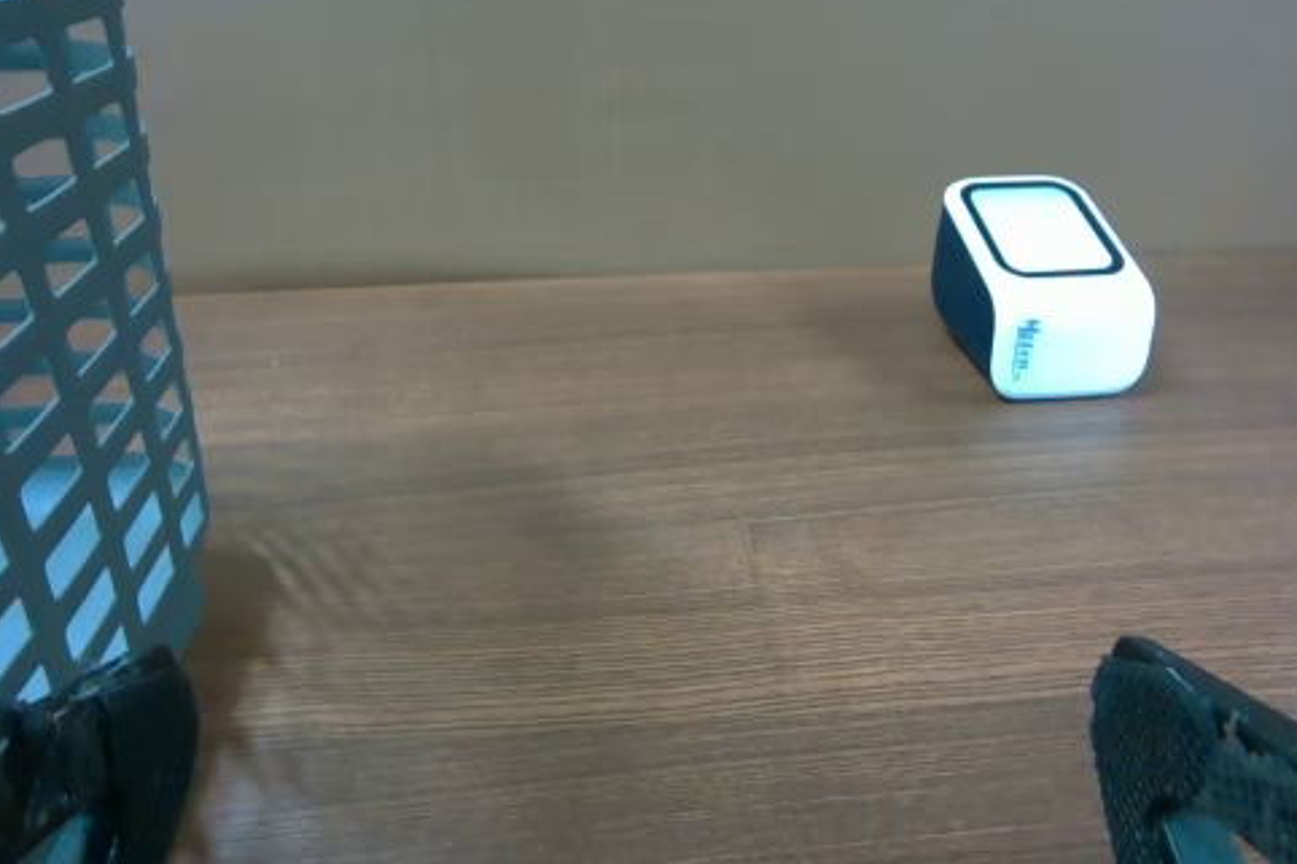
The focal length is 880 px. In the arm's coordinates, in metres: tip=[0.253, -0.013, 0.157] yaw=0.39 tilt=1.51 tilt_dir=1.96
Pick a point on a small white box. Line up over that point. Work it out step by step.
Small white box: at (1042, 289)
Going straight down, the gripper lands: below the picture
Gap right in the picture ≈ 0.201 m
Gap up in the picture ≈ 0.351 m
Picture right, in the arm's axes = (cos(yaw), sin(yaw)) = (cos(0.39), sin(0.39)) = (0.925, 0.380)
Picture up, in the arm's axes = (-sin(yaw), cos(yaw)) = (-0.380, 0.925)
Move = gap right × picture right + gap up × picture up = 0.201 × (0.925, 0.380) + 0.351 × (-0.380, 0.925) = (0.053, 0.401) m
New position = tip + move = (0.253, -0.013) + (0.053, 0.401) = (0.306, 0.388) m
Distance to move = √(0.053² + 0.401²) = 0.404 m
Lined up already (within 0.02 m)? 0.404 ≥ 0.02, so no
